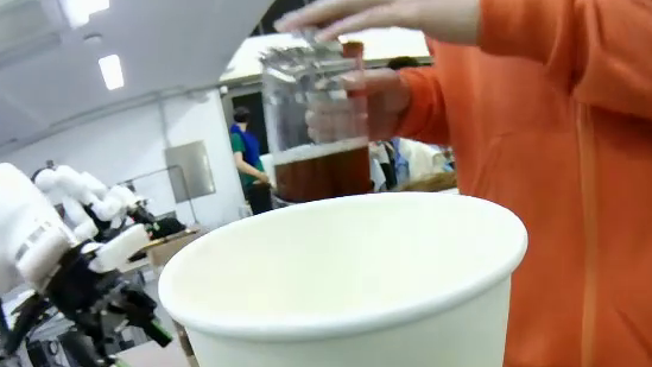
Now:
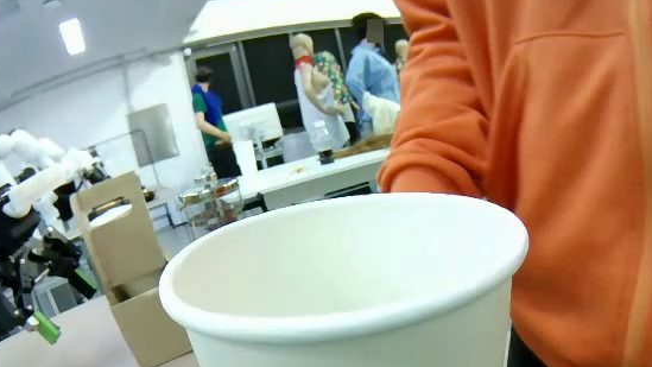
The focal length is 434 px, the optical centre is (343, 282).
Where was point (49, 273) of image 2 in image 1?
[127, 324]
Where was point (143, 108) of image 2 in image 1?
[180, 145]
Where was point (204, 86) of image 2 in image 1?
[242, 125]
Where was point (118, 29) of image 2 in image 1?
[156, 66]
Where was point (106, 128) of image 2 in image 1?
[143, 163]
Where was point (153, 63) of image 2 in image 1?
[190, 100]
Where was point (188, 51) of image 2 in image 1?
[224, 89]
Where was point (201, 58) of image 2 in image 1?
[237, 97]
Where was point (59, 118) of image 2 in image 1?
[97, 151]
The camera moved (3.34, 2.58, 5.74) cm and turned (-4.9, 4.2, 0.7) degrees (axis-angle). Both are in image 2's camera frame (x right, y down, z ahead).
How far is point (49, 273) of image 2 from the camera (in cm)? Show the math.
Match in image 1: (127, 324)
Lens distortion: too large to triangulate
Estimated depth ≈ 43.9 cm
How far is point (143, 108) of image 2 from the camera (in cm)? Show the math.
Match in image 1: (180, 145)
Lens distortion: too large to triangulate
Estimated depth ≈ 536.1 cm
